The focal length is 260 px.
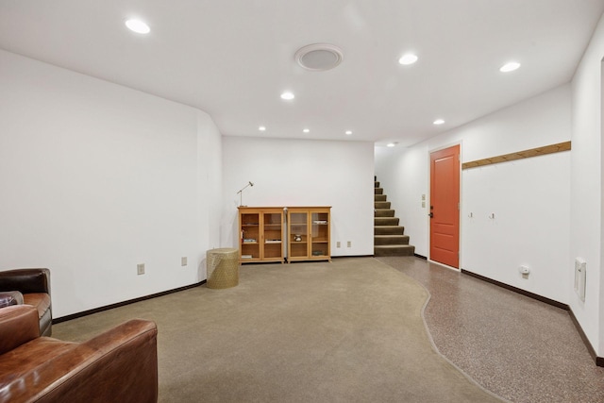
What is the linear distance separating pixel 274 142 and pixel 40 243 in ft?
13.1

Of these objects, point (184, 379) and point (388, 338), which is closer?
point (184, 379)

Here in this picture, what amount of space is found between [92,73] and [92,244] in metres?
1.84

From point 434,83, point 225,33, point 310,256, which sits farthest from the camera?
point 310,256

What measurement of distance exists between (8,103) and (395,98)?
407 centimetres

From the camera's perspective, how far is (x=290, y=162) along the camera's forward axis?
5656 mm

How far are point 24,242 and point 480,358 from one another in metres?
4.12

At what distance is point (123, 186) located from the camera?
3078 mm

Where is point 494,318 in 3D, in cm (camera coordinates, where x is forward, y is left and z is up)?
(274, -203, -123)

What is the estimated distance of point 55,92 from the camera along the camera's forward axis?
2.61m

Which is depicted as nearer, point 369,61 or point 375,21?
point 375,21

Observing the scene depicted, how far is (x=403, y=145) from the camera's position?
6.34 m

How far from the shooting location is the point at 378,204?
7156 millimetres

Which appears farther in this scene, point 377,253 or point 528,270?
point 377,253

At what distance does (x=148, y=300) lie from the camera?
3.25 meters

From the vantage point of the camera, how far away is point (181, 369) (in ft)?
6.23

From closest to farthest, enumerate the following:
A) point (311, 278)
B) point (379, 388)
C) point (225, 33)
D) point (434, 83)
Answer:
1. point (379, 388)
2. point (225, 33)
3. point (434, 83)
4. point (311, 278)

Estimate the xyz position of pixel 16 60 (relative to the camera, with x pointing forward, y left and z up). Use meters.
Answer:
(2.41, 2.65, 1.30)

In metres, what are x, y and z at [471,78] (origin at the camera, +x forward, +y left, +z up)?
(2.85, -1.86, 1.35)

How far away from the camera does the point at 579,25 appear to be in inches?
78.4

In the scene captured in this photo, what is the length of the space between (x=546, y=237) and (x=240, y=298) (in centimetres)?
385

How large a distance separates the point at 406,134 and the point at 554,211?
2.78 m

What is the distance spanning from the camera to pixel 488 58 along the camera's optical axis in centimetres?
245
